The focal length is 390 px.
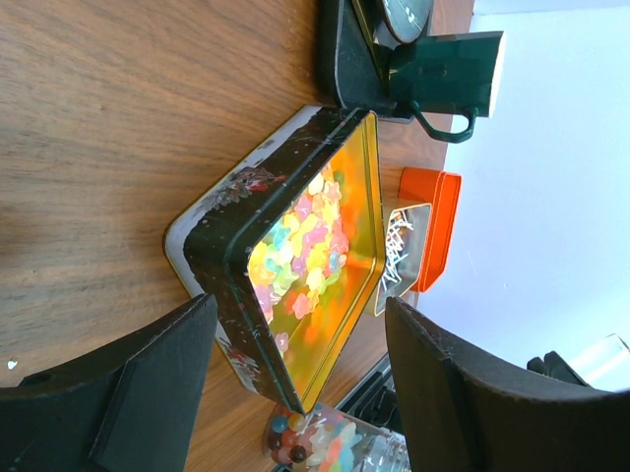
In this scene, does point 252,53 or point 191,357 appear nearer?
point 191,357

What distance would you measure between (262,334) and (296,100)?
0.562ft

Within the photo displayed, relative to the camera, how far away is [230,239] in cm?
18.5

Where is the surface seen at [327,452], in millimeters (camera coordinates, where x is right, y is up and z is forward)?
(5, -184, 328)

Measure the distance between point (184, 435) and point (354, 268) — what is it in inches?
11.23

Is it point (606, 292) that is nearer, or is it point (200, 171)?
point (200, 171)

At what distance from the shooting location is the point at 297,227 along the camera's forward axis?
0.977 ft

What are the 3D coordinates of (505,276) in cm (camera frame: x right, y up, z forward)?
(40.3, -8.2, 83.6)

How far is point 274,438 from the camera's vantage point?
34.3cm

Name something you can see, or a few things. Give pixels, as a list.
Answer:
- black gold-lined tin (221,295)

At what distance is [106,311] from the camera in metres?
0.180

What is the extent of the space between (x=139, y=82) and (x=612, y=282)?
0.887 m

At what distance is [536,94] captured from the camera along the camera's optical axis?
794mm

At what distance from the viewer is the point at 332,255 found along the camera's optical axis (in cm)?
36.1

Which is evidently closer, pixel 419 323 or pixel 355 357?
pixel 419 323

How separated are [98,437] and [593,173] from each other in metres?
0.914

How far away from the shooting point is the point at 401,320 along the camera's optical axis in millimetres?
121

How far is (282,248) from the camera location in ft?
0.931
